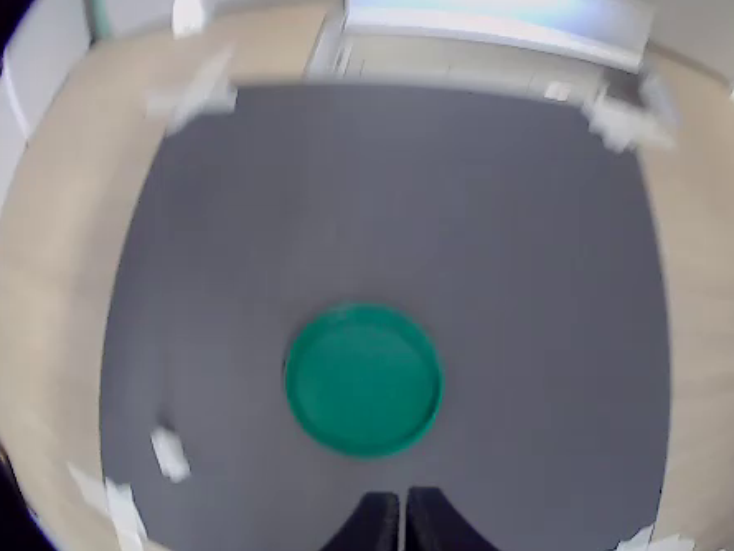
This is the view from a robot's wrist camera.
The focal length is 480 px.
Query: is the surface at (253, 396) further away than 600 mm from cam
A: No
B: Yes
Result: A
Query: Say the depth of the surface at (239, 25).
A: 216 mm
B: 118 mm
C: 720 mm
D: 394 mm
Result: D
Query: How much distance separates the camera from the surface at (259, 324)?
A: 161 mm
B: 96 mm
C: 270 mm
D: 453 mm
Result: C
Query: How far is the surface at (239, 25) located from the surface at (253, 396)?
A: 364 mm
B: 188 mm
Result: A
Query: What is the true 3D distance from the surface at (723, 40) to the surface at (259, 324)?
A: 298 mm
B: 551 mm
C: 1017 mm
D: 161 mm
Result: B
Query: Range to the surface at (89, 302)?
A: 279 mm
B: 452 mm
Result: A
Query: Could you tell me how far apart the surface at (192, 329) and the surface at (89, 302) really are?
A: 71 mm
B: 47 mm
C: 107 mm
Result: C
